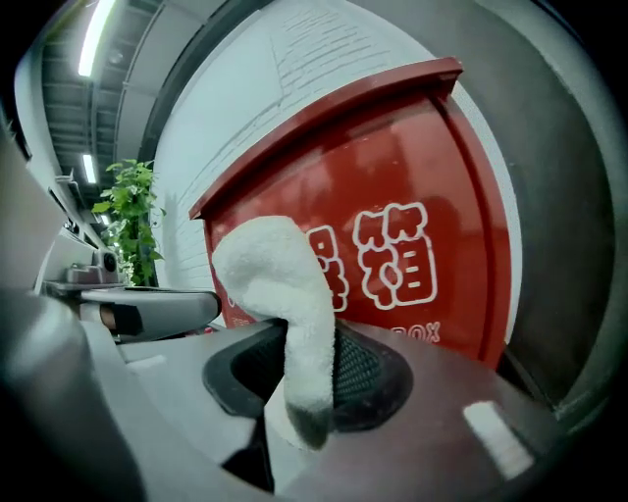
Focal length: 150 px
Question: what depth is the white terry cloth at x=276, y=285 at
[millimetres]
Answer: around 85 mm

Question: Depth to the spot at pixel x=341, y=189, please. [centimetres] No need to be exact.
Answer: around 10 cm

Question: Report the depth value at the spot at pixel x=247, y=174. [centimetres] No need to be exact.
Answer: around 14 cm

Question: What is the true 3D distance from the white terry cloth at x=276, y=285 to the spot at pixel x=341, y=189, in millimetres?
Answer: around 80 mm

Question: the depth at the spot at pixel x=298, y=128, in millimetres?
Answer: around 102 mm

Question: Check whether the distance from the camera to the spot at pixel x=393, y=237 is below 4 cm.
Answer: nope

